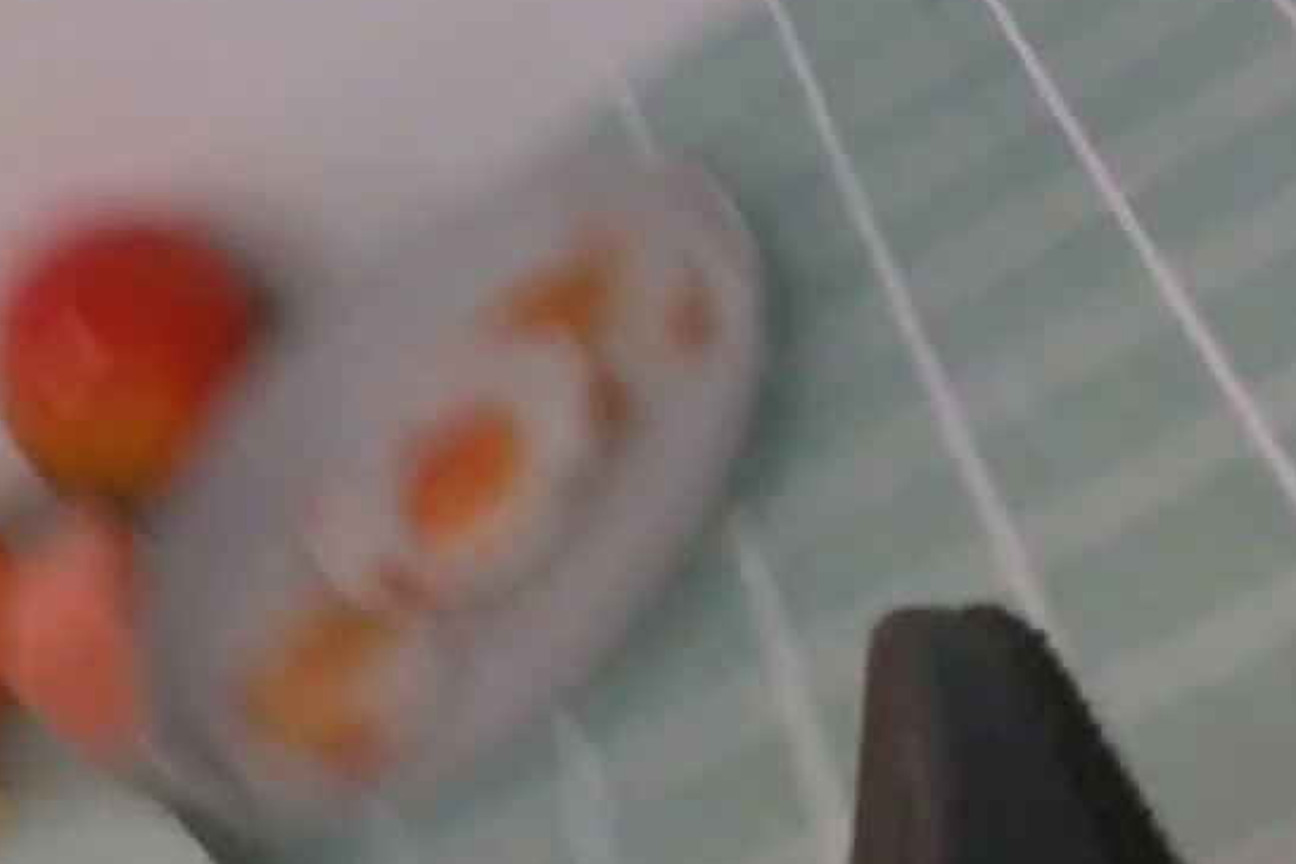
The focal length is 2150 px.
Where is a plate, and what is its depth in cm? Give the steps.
Location: (532, 642)
Edges: (162, 784), (734, 212)
Apparent span = √((734 - 162)² + (784 - 212)²) = 809 px
Real span ≈ 18.4 cm
Distance = focal length · real span / apparent span = 2150 · 18.4 / 809 = 48.9 cm
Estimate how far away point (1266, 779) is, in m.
0.32
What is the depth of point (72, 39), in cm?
59.6
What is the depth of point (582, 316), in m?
0.51
